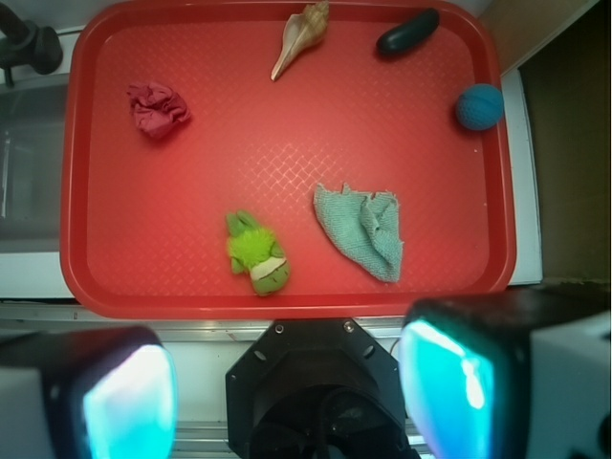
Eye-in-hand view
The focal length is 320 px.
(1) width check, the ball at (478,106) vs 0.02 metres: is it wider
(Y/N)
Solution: Y
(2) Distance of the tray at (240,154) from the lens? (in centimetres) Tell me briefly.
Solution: The tray at (240,154) is at a depth of 29.1 centimetres.
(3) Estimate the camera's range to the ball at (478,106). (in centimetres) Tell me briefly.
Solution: The range from the camera to the ball at (478,106) is 26.3 centimetres.
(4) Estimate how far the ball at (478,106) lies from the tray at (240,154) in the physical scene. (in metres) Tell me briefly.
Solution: Measured in 3D, the distance from the tray at (240,154) to the ball at (478,106) is 0.215 metres.
